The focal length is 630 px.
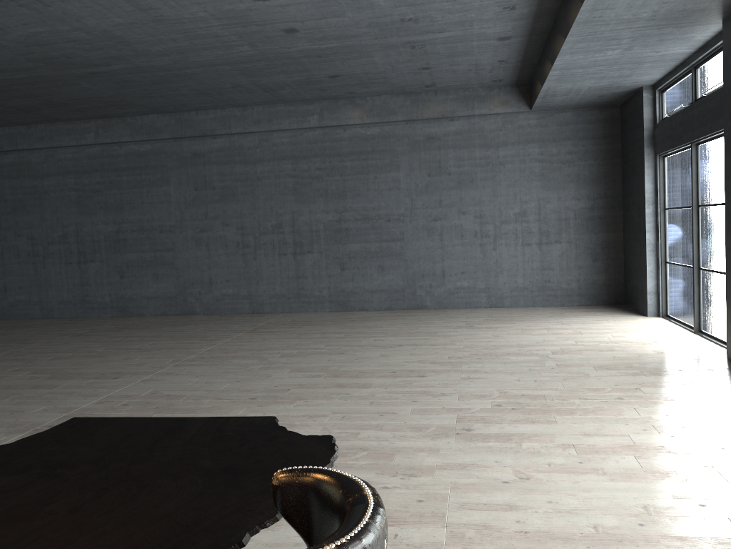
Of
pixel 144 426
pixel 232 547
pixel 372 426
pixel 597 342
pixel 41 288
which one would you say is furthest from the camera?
pixel 41 288

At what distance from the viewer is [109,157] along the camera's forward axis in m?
13.9

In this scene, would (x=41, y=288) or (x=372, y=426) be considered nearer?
(x=372, y=426)

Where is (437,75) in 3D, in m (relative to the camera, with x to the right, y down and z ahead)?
(1.28, -3.40, 11.18)

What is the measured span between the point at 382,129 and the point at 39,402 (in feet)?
27.4

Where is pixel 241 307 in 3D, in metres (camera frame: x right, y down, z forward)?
(-2.66, 0.85, 13.59)

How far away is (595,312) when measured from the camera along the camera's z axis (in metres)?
11.5

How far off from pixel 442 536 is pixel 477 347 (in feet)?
17.7

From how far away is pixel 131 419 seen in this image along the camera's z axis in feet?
8.58

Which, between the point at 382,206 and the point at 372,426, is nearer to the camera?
the point at 372,426

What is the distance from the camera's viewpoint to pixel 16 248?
1441 centimetres

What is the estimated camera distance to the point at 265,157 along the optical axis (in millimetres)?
13285

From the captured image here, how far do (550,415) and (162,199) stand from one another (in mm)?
10596

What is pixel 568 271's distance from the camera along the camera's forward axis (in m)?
12.4

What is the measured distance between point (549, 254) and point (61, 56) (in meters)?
9.07

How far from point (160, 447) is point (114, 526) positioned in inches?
24.4

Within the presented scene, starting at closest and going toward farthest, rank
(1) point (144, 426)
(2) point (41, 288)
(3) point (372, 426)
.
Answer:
(1) point (144, 426) < (3) point (372, 426) < (2) point (41, 288)

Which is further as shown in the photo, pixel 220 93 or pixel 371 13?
pixel 220 93

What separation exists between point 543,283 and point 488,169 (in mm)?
2503

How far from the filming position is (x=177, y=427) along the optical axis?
8.14ft

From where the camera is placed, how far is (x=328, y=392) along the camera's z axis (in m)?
6.61

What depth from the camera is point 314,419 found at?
5663mm

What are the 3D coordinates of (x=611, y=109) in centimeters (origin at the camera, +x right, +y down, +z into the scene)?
(469, -303, 1206)
